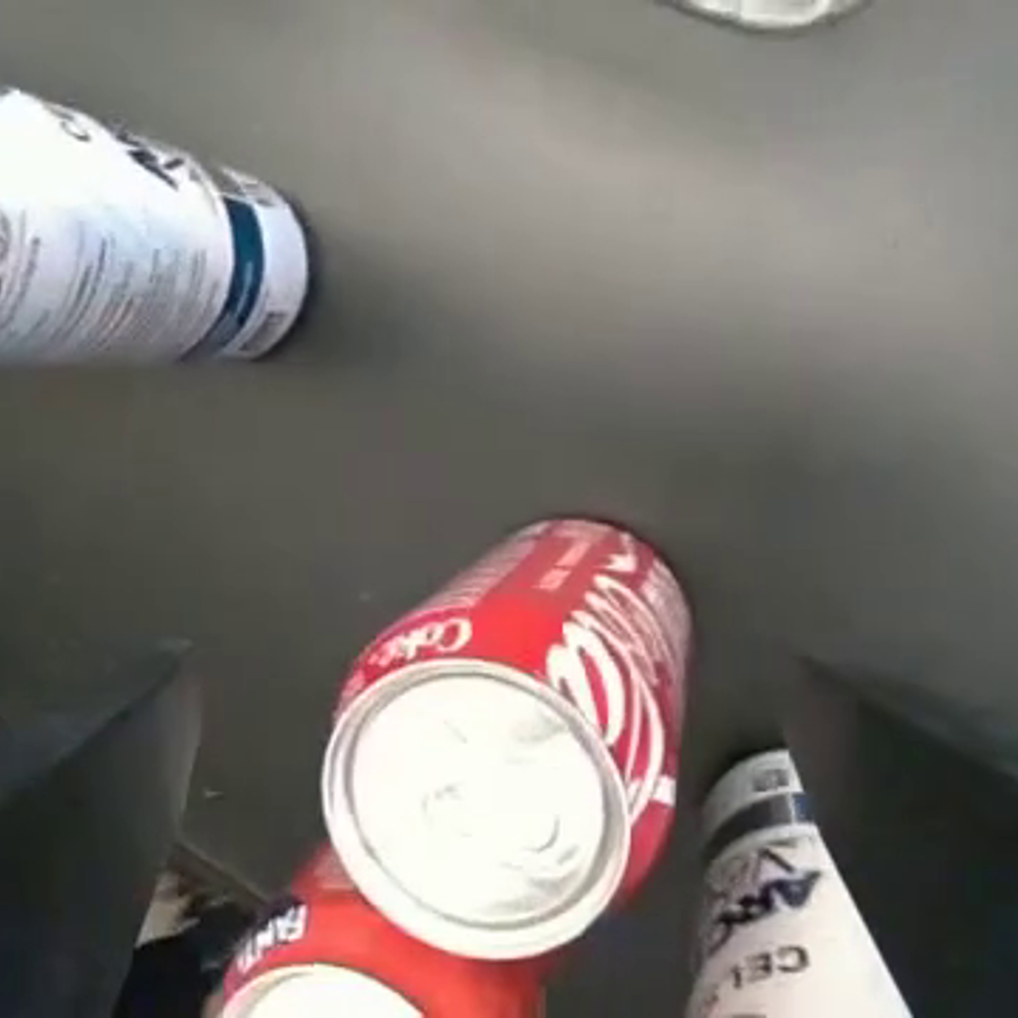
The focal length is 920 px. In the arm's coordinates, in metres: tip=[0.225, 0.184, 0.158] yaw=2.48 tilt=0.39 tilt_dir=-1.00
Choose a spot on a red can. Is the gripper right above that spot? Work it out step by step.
Red can: pixel (518, 747)
Where the gripper would land: (654, 459)
Gap right in the image ≈ -0.004 m
Gap up in the image ≈ -0.027 m
Image right, in the arm's axes = (cos(yaw), sin(yaw)) = (cos(2.48), sin(2.48)) = (-0.789, 0.614)
Image up, in the arm's axes = (-sin(yaw), cos(yaw)) = (-0.614, -0.789)
Move = gap right × image right + gap up × image up = -0.004 × (-0.789, 0.614) + (-0.027) × (-0.614, -0.789) = (0.020, 0.019) m
Goal = tip + move = (0.225, 0.184) + (0.020, 0.019) = (0.245, 0.203) m
Length of the move = √(0.020² + 0.019²) = 0.028 m
Lined up (within 0.02 m)? 0.028 ≥ 0.02, so no
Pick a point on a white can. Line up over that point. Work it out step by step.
White can: pixel (773, 906)
Where the gripper would land: (654, 459)
Gap right in the image ≈ 0.040 m
Gap up in the image ≈ -0.084 m
Image right, in the arm's axes = (cos(yaw), sin(yaw)) = (cos(2.48), sin(2.48)) = (-0.789, 0.614)
Image up, in the arm's axes = (-sin(yaw), cos(yaw)) = (-0.614, -0.789)
Move = gap right × image right + gap up × image up = 0.040 × (-0.789, 0.614) + (-0.084) × (-0.614, -0.789) = (0.020, 0.091) m
Goal = tip + move = (0.225, 0.184) + (0.020, 0.091) = (0.245, 0.275) m
Length of the move = √(0.020² + 0.091²) = 0.093 m
Lined up before moving (within 0.02 m)? 0.093 ≥ 0.02, so no
